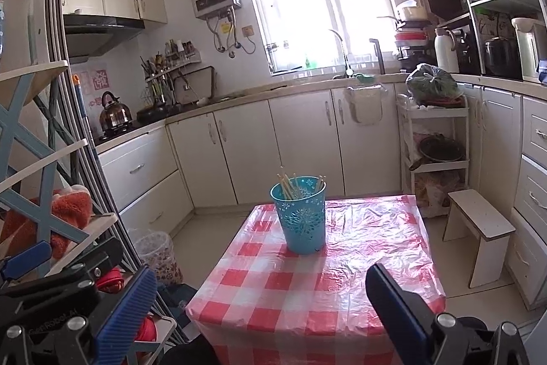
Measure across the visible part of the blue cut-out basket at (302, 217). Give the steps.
Actual span ≈ 19.2 cm
Edges: (294, 178), (317, 250)
Span in pixels = √((317 - 294)² + (250 - 178)²) = 76 px
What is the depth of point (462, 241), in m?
0.976
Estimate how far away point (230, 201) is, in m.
1.841
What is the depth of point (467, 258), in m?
0.878
